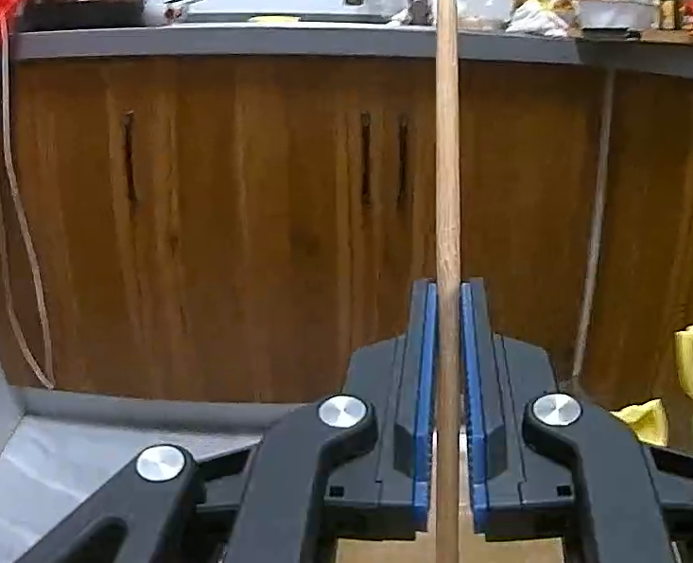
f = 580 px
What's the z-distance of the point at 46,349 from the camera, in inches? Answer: 42.0 inches
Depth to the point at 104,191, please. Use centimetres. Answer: 95.3 centimetres
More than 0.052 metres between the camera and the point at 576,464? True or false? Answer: true
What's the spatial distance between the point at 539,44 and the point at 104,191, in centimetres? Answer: 78.8 centimetres
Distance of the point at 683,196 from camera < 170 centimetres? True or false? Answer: true
